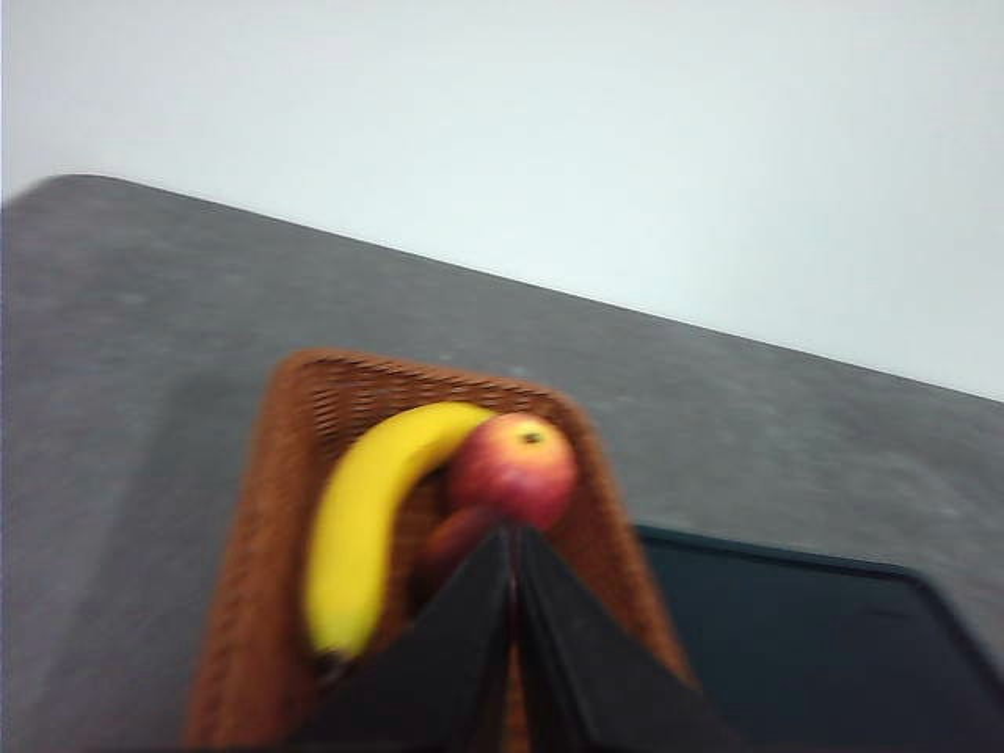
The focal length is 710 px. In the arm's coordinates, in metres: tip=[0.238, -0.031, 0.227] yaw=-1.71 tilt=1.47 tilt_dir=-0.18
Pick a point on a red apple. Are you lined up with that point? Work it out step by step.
Red apple: at (513, 469)
Spot straight below the gripper: below the image
Gap right in the image ≈ 0.037 m
Gap up in the image ≈ 0.214 m
Image right, in the arm's axes = (cos(yaw), sin(yaw)) = (cos(-1.71), sin(-1.71)) = (-0.139, -0.990)
Image up, in the arm's axes = (-sin(yaw), cos(yaw)) = (0.990, -0.139)
Move = gap right * image right + gap up * image up = 0.037 * (-0.139, -0.990) + 0.214 * (0.990, -0.139) = (0.207, -0.066) m
Target = tip + move = (0.238, -0.031) + (0.207, -0.066) = (0.445, -0.097) m
Length of the move = sqrt(0.207^2 + (-0.066)^2) = 0.217 m
Lined up (within 0.02 m)? 0.217 >= 0.02, so no
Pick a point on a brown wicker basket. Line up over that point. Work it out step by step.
Brown wicker basket: at (256, 691)
Spot straight below the gripper: below the image
Gap right in the image ≈ -0.051 m
Gap up in the image ≈ 0.086 m
Image right, in the arm's axes = (cos(yaw), sin(yaw)) = (cos(-1.71), sin(-1.71)) = (-0.139, -0.990)
Image up, in the arm's axes = (-sin(yaw), cos(yaw)) = (0.990, -0.139)
Move = gap right * image right + gap up * image up = -0.051 * (-0.139, -0.990) + 0.086 * (0.990, -0.139) = (0.092, 0.039) m
Target = tip + move = (0.238, -0.031) + (0.092, 0.039) = (0.330, 0.008) m
Length of the move = sqrt(0.092^2 + 0.039^2) = 0.100 m
Lined up before moving (within 0.02 m)? 0.100 >= 0.02, so no
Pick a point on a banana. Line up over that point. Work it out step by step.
Banana: at (416, 440)
Spot straight below the gripper: below the image
Gap right in the image ≈ -0.016 m
Gap up in the image ≈ 0.243 m
Image right, in the arm's axes = (cos(yaw), sin(yaw)) = (cos(-1.71), sin(-1.71)) = (-0.139, -0.990)
Image up, in the arm's axes = (-sin(yaw), cos(yaw)) = (0.990, -0.139)
Move = gap right * image right + gap up * image up = -0.016 * (-0.139, -0.990) + 0.243 * (0.990, -0.139) = (0.243, -0.018) m
Target = tip + move = (0.238, -0.031) + (0.243, -0.018) = (0.481, -0.049) m
Length of the move = sqrt(0.243^2 + (-0.018)^2) = 0.244 m
Lined up before moving (within 0.02 m)? 0.244 >= 0.02, so no
